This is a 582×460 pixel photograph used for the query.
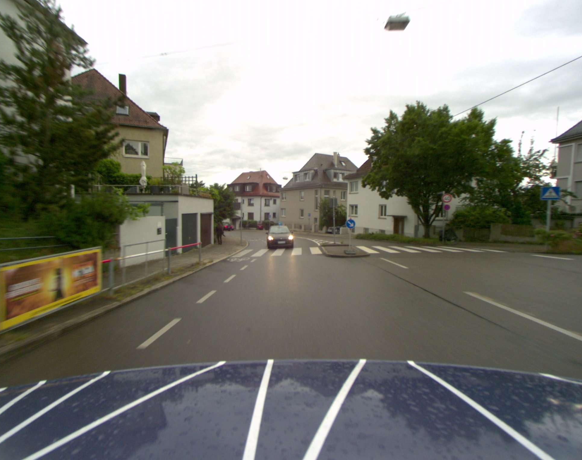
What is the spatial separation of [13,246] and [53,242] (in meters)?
0.88

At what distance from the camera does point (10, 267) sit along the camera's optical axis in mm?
5174

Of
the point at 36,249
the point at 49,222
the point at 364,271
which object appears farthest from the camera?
the point at 364,271

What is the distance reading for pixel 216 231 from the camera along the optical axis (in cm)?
2062

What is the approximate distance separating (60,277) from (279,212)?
59164 millimetres

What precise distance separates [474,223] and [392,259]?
16263 millimetres

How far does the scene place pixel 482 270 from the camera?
29.1 feet

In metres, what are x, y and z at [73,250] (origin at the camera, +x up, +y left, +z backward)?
(-0.51, 5.53, -6.54)

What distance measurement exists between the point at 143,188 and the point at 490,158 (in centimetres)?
2044

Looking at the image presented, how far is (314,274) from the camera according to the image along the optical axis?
341 inches

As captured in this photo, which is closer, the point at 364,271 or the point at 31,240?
the point at 31,240

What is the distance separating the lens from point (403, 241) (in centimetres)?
2288

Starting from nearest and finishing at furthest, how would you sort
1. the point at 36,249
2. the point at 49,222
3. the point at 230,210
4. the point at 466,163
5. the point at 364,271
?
1. the point at 36,249
2. the point at 49,222
3. the point at 364,271
4. the point at 466,163
5. the point at 230,210

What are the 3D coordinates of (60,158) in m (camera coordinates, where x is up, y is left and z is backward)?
(1.67, 5.40, -5.93)

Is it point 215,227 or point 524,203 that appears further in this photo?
point 524,203

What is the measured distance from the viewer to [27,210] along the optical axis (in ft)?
21.1

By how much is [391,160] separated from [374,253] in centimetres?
964

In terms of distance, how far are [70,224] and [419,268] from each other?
10.2m

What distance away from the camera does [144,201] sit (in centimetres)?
1295

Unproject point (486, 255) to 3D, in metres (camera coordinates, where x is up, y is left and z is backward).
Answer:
(-1.09, -8.32, -12.42)

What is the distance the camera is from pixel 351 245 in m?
17.9

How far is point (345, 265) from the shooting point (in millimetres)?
10254

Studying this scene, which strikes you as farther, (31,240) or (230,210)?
(230,210)
